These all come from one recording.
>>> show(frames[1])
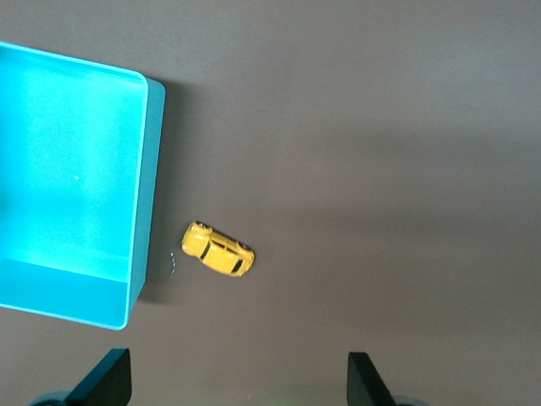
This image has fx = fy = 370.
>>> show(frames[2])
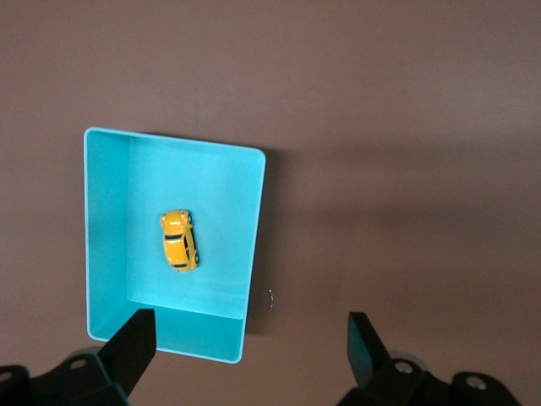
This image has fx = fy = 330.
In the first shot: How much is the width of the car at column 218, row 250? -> About 0.050m.
